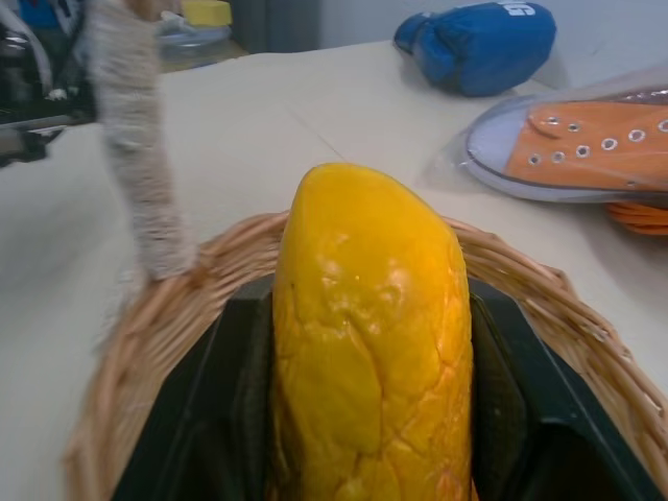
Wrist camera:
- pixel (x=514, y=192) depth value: 0.40 m
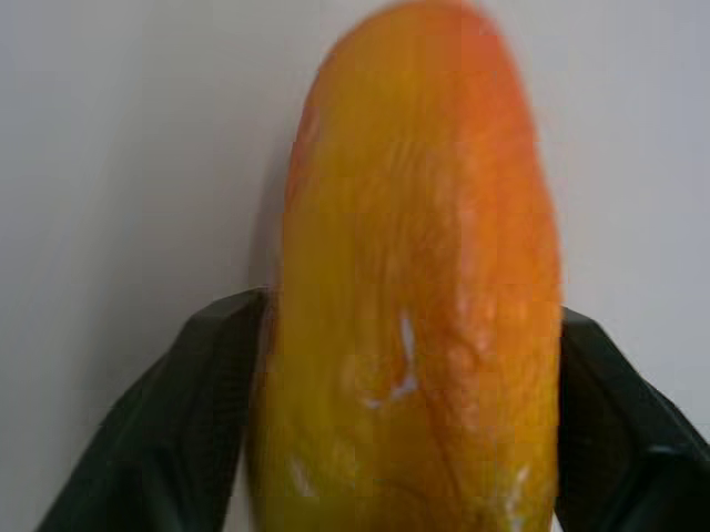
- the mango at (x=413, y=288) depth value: 0.06 m
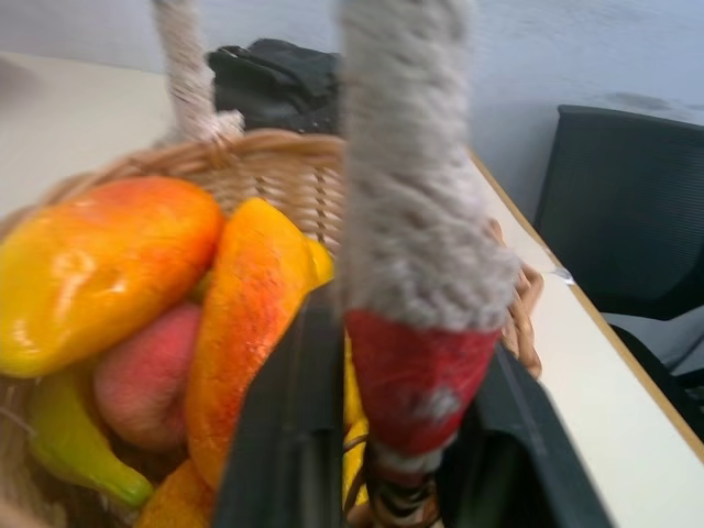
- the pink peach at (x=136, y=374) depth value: 0.15 m
